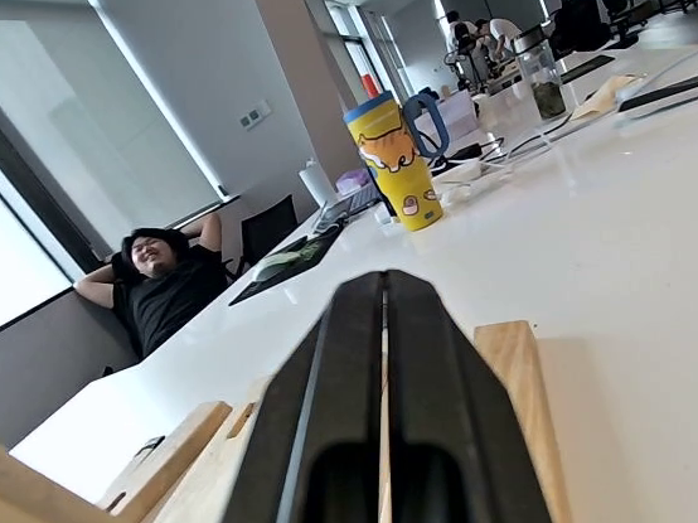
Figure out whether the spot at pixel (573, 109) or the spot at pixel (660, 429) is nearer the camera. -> spot at pixel (660, 429)
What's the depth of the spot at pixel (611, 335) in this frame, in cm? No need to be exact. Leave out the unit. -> 21
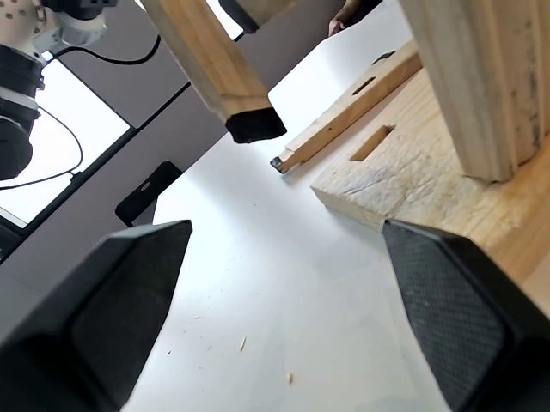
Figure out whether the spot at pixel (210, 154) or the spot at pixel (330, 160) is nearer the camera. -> spot at pixel (330, 160)
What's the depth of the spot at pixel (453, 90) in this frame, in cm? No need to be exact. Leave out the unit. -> 9
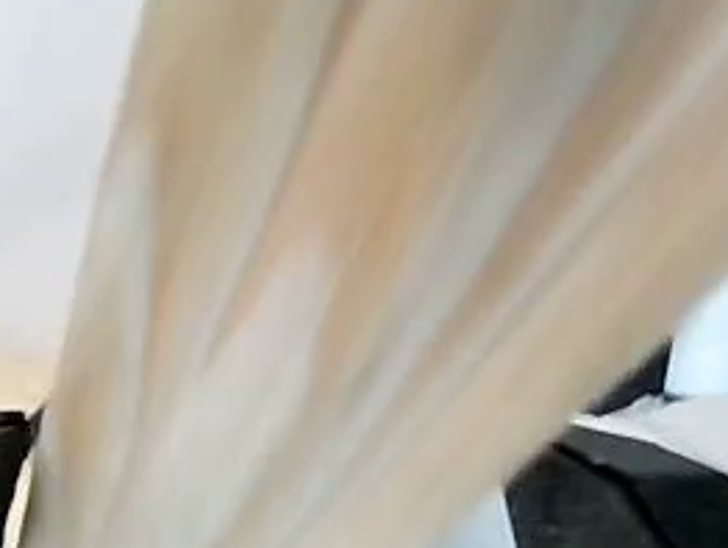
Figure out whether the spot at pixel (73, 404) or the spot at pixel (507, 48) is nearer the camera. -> spot at pixel (507, 48)
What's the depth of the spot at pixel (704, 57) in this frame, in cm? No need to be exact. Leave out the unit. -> 5
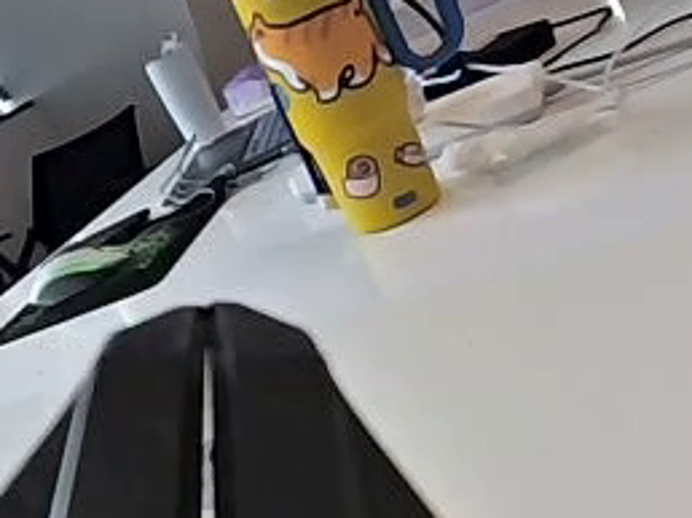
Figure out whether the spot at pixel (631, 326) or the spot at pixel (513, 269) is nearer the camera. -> spot at pixel (631, 326)
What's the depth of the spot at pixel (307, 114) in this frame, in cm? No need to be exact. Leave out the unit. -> 56
